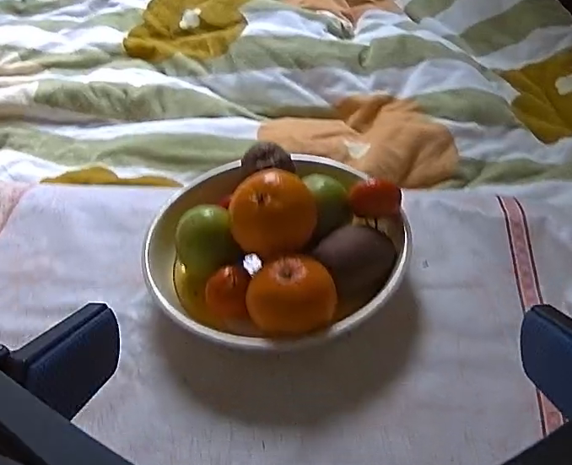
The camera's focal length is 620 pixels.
camera-to-surface at (459, 51) distance (inches) = 38.6
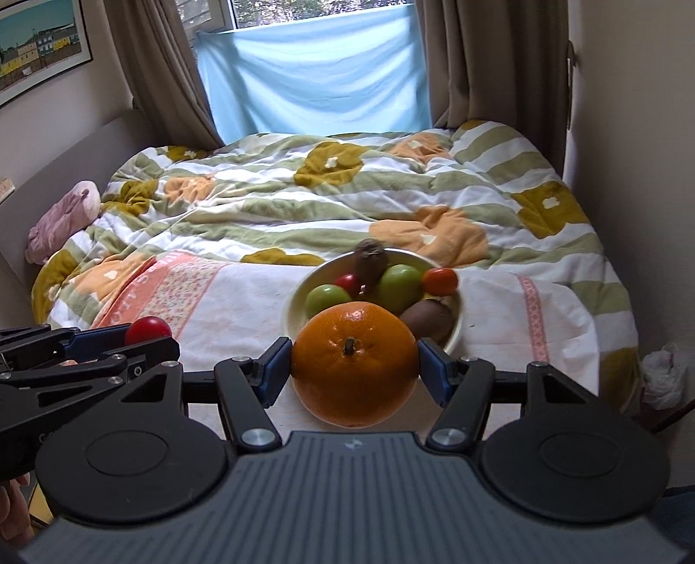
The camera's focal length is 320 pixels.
camera-to-surface at (324, 259) distance (inches) = 29.4
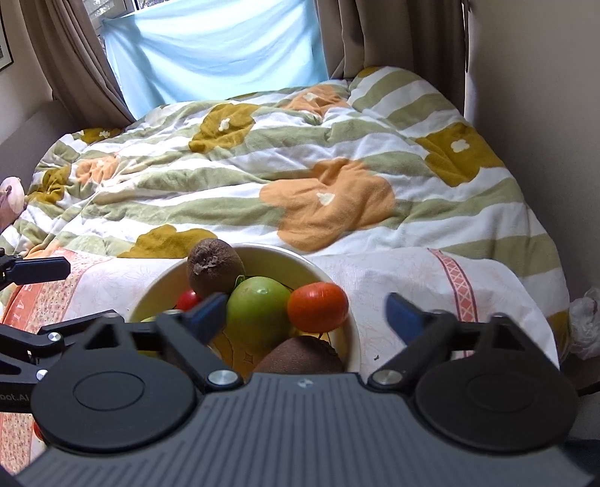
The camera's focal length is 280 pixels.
camera-to-surface at (539, 278) distance (inches) = 13.0
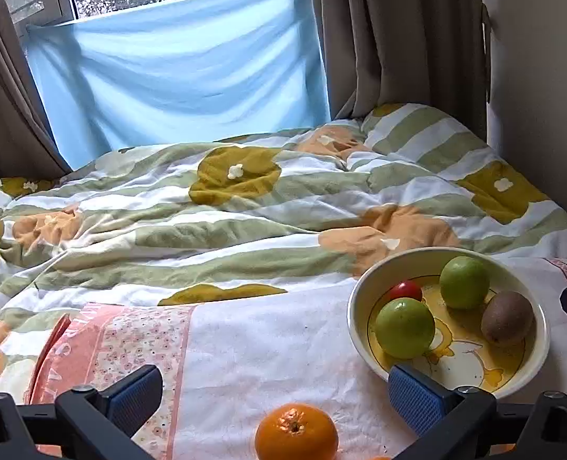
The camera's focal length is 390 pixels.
camera-to-surface at (207, 374) distance (inches) = 13.9
